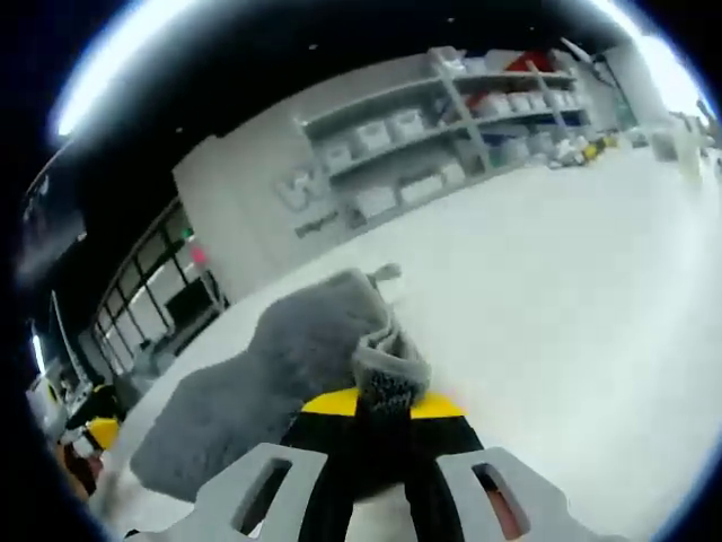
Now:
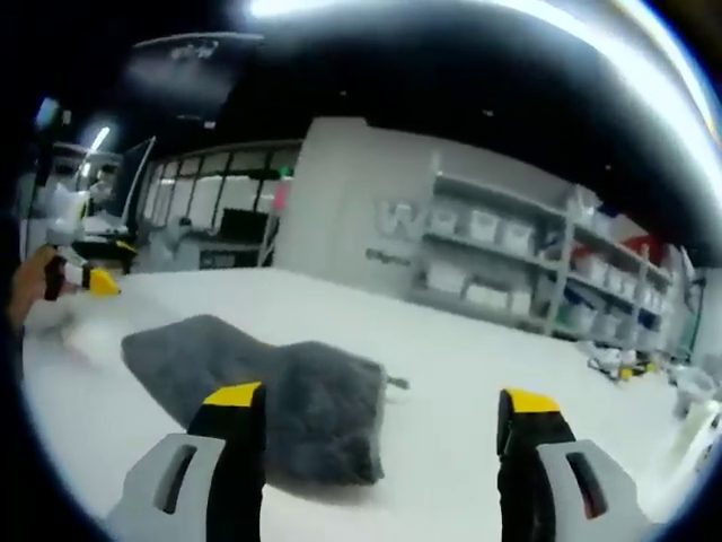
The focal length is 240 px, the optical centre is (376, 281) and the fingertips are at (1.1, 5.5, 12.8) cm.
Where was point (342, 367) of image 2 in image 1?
[313, 301]
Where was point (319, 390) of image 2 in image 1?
[303, 340]
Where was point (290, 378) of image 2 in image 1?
[272, 357]
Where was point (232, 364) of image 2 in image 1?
[216, 396]
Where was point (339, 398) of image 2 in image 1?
[327, 328]
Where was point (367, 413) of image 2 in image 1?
[367, 325]
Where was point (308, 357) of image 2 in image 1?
[275, 320]
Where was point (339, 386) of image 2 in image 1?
[320, 318]
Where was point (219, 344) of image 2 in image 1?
[201, 390]
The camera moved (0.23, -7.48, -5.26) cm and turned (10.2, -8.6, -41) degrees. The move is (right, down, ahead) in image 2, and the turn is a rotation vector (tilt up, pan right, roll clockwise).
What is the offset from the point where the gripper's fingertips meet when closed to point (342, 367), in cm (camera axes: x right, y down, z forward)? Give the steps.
In image 1: (313, 301)
Lens distortion: too large to triangulate
Depth ≈ 25.0 cm
Right of the camera ≈ -3.7 cm
Down from the camera ≈ 9.5 cm
From the fingertips = (right, down, depth) − fingertips = (-3.7, 9.5, 25.0) − (1.1, 5.5, 12.8) = (-4.8, 4.0, 12.2) cm
Would closing now pinch that exact spot? no
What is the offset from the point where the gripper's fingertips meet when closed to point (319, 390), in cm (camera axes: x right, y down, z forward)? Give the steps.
In image 1: (303, 340)
Lens distortion: too large to triangulate
Depth ≈ 20.8 cm
Right of the camera ≈ -5.4 cm
Down from the camera ≈ 10.4 cm
From the fingertips = (right, down, depth) − fingertips = (-5.4, 10.4, 20.8) − (1.1, 5.5, 12.8) = (-6.5, 4.9, 8.0) cm
Would closing now pinch that exact spot? no
